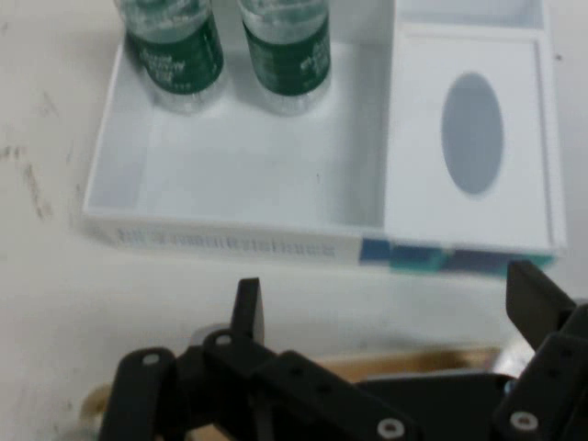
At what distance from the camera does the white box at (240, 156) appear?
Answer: 45.0 cm.
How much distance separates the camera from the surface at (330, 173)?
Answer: 44.1 cm.
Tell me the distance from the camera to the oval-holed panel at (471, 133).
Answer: 37.0 cm.
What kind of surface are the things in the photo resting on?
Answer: A scuffed whitish surface
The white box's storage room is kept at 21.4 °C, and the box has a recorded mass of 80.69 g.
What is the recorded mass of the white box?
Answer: The recorded mass of the white box is 80.69 g.
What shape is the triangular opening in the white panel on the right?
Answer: The opening is not triangular; it is oval.
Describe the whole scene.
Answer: A white box with a panel on its right side sits on a pale, marked surface, and two clear bottles with green labels stand toward its left. The black fingers of a gripper reach in from the bottom of the photo. Something tan or brown is partly hidden behind the gripper.
